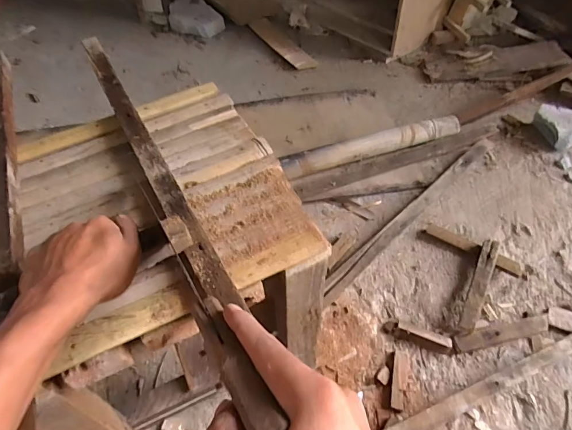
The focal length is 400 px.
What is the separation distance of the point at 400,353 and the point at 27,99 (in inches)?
56.45

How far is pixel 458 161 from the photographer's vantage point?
1.058 m

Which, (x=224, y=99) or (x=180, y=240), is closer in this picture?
(x=180, y=240)

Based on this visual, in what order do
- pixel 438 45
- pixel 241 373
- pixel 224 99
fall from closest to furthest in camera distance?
pixel 241 373
pixel 224 99
pixel 438 45

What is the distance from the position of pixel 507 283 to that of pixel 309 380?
2.736 feet

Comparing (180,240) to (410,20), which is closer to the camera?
(180,240)

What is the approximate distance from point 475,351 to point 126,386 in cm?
67.9

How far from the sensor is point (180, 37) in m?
1.643

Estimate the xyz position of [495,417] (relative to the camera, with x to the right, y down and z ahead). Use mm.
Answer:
(381, 368, 727)

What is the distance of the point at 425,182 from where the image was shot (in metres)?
1.037

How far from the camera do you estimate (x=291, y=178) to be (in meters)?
1.002

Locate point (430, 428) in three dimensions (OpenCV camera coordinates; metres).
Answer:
(0.249, 0.369, 0.690)

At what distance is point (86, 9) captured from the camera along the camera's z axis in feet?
6.239

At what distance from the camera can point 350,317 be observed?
32.39 inches

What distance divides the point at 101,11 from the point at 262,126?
4.150ft

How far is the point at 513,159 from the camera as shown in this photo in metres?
1.085

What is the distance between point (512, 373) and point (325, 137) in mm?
746

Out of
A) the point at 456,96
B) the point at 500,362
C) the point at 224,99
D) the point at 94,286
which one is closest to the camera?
the point at 94,286

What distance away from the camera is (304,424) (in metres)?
0.175

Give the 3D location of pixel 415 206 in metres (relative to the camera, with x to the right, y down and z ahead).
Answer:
(0.318, -0.021, 0.982)

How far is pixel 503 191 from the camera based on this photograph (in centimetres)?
102.4

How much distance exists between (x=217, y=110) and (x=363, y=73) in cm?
93.7
